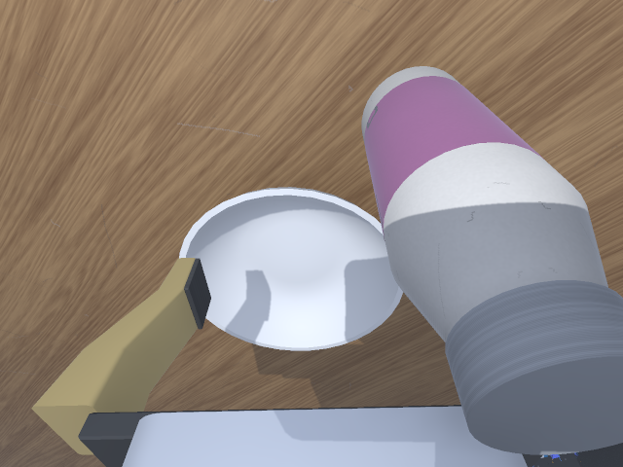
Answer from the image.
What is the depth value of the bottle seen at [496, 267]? It's roughly 5.9 cm from the lens.
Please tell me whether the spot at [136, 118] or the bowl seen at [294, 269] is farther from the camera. It's the bowl seen at [294, 269].
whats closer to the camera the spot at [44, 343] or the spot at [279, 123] The spot at [279, 123] is nearer.
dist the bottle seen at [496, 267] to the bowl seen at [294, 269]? I'd say 14.4 cm.
